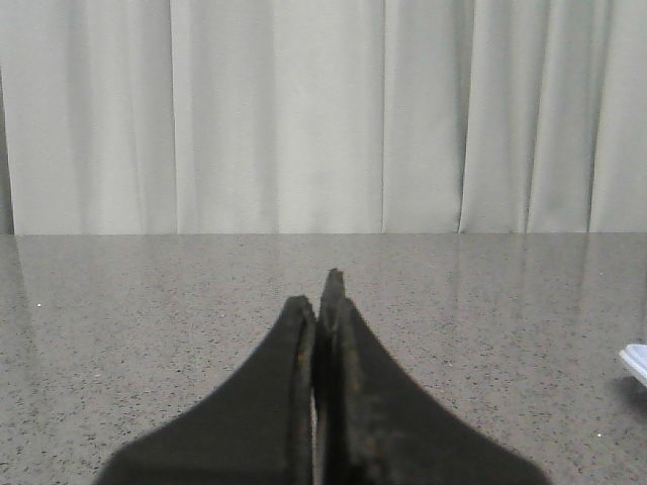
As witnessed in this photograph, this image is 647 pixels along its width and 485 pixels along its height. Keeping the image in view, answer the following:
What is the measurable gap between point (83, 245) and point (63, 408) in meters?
0.450

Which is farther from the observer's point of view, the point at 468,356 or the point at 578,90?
the point at 578,90

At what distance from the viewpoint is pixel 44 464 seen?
0.876 ft

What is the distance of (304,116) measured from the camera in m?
0.720

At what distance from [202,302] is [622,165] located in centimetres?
63.7

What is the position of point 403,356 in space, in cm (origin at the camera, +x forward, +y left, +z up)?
(38.2, -6.1, -10.5)

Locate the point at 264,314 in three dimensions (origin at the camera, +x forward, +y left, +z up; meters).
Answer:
(0.465, 0.056, -0.089)

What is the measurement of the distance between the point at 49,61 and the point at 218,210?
12.24 inches

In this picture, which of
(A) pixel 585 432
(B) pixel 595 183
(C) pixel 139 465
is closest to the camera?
(C) pixel 139 465

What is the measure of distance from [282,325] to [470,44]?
2.266 ft

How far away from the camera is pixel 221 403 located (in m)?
0.073

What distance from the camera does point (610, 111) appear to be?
72.9cm

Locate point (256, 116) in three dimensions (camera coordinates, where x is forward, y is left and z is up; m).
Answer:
(0.720, 0.099, 0.150)

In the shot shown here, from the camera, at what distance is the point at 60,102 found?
0.712 metres

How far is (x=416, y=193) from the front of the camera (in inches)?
29.68

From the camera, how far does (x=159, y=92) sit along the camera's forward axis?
2.325ft

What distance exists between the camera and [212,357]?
383mm

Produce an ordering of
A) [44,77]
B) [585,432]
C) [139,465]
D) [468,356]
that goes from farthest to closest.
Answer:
1. [44,77]
2. [468,356]
3. [585,432]
4. [139,465]

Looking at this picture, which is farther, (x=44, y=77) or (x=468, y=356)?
(x=44, y=77)

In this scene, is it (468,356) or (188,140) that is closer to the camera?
(468,356)

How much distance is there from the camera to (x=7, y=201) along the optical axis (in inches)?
29.71

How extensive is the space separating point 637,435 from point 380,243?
44.9cm

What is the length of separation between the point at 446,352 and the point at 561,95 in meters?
0.504
